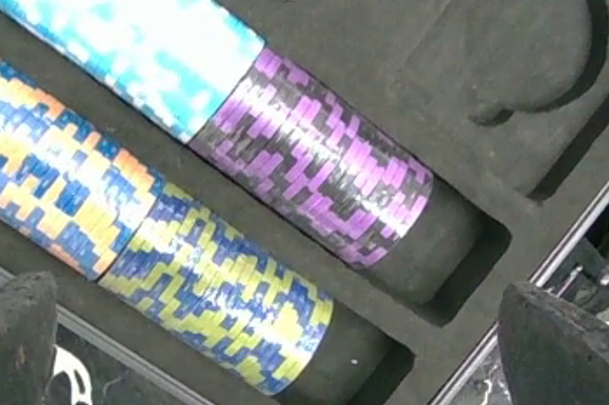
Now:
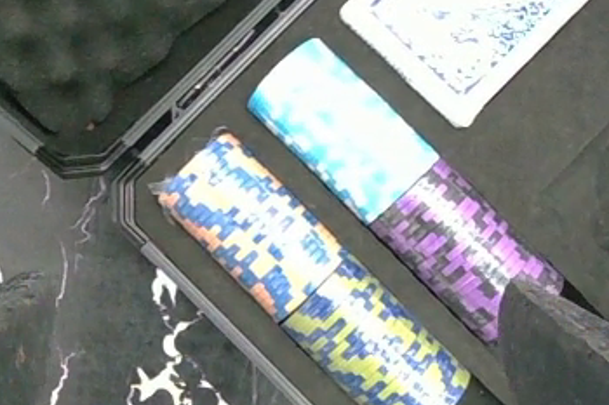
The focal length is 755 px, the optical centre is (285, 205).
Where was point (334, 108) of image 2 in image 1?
out of view
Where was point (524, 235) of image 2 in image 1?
[382, 128]
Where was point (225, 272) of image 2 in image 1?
[12, 230]
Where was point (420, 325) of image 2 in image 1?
[266, 258]
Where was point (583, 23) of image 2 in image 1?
out of view
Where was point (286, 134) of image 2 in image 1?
[55, 41]
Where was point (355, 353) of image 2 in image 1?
[189, 311]
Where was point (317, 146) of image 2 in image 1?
[99, 55]
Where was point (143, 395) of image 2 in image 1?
out of view
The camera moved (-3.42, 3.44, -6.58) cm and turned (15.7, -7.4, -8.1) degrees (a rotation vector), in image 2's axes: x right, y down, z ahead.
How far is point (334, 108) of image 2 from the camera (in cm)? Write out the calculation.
Same point in image 1: out of view, so can't triangulate
Estimated depth ≈ 28.6 cm
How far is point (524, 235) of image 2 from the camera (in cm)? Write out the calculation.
Same point in image 1: (382, 128)
Lens distortion: small
Corrected for the turn = (382, 128) rotated by (-15.7, 7.4, 8.1) degrees = (481, 359)
Shift in y = 359 - 235 = 124 px
Pixels from centre = 359 - 205 = 154 px
Depth = (focal length * move down - pixels from centre * move ahead) / shift = (755 * 3.44 - 154 * (-6.58)) / 124 = (2597.2 - (-1013.32)) / 124 = 3610.52 / 124 = 29.1 cm
